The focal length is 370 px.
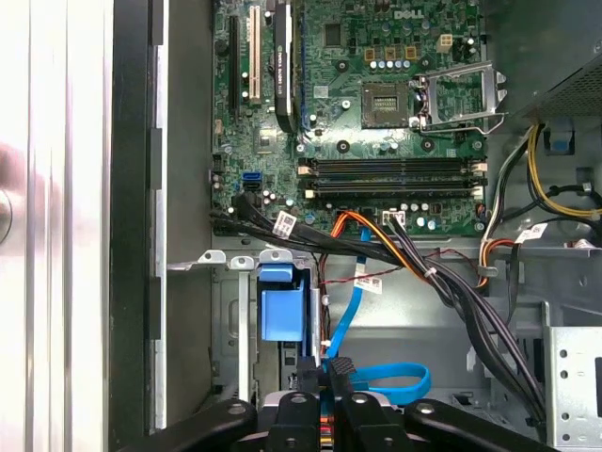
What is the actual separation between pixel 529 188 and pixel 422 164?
0.284ft

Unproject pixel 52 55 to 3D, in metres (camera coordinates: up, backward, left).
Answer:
(0.180, -0.380, 0.254)

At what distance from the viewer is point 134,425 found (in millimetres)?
181

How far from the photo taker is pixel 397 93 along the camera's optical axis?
333 millimetres

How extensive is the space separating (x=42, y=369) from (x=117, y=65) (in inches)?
12.93

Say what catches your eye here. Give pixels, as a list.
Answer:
- thin blue data cable (391, 384)

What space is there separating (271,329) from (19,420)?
0.342 m

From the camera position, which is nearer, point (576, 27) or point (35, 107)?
point (576, 27)

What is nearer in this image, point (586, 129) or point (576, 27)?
point (576, 27)

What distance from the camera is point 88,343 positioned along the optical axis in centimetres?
36.5

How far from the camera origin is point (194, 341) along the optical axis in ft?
0.963

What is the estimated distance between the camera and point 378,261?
30.5cm

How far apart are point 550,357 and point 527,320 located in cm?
16.7

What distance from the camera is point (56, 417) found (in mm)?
364

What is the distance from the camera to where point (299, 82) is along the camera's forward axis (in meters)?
0.297

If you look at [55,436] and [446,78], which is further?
[55,436]

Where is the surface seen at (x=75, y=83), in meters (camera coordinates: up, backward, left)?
(0.150, -0.377, 0.228)

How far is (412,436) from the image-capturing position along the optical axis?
110mm
